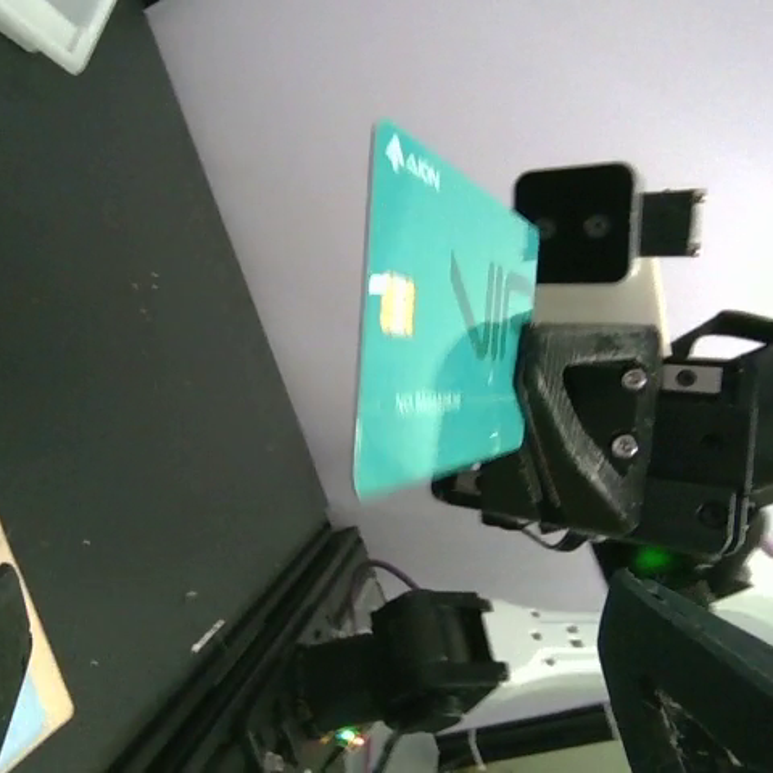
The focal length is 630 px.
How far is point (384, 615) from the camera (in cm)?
45.4
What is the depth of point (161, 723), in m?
0.081
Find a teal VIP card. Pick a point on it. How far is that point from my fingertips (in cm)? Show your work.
Where the fingertips would meet: at (315, 609), depth ≈ 9.6 cm
Teal VIP card: at (450, 253), depth ≈ 11.2 cm
Ahead = object depth - fingertip depth = 11.2 - 9.6 = 1.6 cm
Right of the fingertips ≈ 2.4 cm
Down from the fingertips ≈ -5.8 cm
Distance = √(ahead² + right² + down²) = √(1.6² + 2.4² + (-5.8)²) = 6.5 cm
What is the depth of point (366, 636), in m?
0.464
